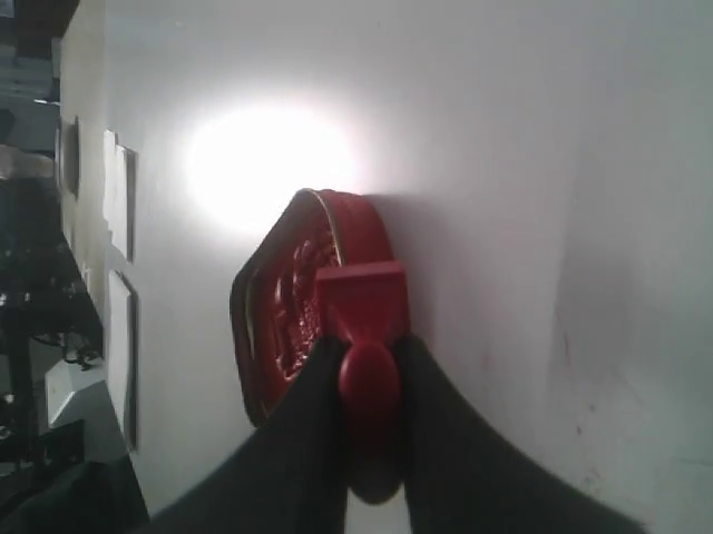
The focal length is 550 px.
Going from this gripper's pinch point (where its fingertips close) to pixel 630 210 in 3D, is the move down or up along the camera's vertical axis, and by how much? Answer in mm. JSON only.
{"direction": "up", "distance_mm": 40}

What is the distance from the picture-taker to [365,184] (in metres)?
0.217

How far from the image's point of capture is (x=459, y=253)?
17.0 cm

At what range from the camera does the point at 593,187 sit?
132 mm

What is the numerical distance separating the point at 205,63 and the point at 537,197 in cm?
34.8

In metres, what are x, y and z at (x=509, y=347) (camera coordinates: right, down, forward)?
(0.043, 0.030, 0.152)

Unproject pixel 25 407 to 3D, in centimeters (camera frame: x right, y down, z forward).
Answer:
(-56.3, 28.6, 94.6)

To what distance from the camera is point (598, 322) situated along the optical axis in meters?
0.130

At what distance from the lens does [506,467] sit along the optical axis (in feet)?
0.228

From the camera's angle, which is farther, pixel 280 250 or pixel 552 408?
pixel 280 250

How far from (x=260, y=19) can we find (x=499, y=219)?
0.753ft

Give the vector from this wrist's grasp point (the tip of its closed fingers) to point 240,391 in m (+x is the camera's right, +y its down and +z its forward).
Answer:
(-0.076, 0.064, 0.237)

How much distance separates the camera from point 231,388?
1.223 ft

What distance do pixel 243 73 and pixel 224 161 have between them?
2.54 inches

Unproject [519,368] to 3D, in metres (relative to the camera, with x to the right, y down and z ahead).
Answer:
(0.045, 0.035, 0.149)

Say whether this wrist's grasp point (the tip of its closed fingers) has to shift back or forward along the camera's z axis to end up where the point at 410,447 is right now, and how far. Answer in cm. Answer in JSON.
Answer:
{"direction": "back", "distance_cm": 3.8}

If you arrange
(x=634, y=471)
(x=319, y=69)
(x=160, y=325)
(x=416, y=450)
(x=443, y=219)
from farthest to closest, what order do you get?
(x=160, y=325) > (x=319, y=69) > (x=443, y=219) > (x=634, y=471) > (x=416, y=450)

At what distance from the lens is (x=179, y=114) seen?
49.0 cm

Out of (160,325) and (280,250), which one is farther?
(160,325)

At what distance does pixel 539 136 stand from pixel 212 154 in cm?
30.5

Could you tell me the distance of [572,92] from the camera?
0.138 m

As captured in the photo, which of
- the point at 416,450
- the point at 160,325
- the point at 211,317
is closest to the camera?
the point at 416,450

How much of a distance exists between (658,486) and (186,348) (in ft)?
1.363

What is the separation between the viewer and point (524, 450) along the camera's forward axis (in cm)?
14.8

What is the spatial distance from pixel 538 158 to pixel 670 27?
0.135 feet

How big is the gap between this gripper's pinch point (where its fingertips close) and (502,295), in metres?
0.056

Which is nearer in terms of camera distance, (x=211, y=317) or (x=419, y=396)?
(x=419, y=396)
